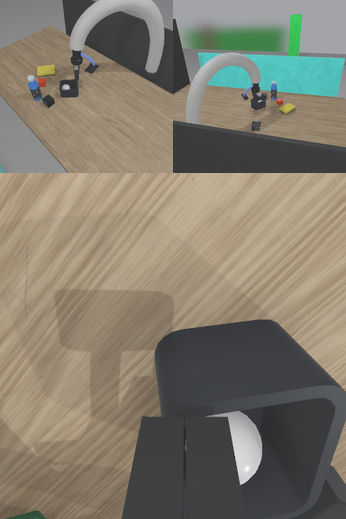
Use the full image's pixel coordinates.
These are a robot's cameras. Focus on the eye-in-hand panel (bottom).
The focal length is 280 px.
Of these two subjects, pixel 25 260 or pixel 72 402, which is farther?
pixel 72 402

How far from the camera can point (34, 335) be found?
134 mm

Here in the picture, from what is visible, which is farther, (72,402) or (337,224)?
(72,402)

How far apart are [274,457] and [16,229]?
177 millimetres

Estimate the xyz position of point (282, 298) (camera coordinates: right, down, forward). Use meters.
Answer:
(0.056, -0.025, 0.139)

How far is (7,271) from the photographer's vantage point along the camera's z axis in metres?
0.12

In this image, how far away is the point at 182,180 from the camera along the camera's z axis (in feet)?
0.35

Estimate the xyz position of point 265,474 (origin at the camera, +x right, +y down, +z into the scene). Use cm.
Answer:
(5.5, 7.6, 16.2)

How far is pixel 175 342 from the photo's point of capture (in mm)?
133

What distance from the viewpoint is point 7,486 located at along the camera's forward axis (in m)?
0.19

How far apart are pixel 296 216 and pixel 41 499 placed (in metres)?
0.23

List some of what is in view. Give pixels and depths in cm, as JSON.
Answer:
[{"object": "bin", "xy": [256, 379], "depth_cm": 10.2}]

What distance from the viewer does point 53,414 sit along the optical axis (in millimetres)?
160

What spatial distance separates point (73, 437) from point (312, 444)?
134 mm

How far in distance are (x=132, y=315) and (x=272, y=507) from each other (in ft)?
0.41

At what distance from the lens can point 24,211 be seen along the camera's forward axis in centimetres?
10.7

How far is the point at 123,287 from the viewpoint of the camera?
12.7cm
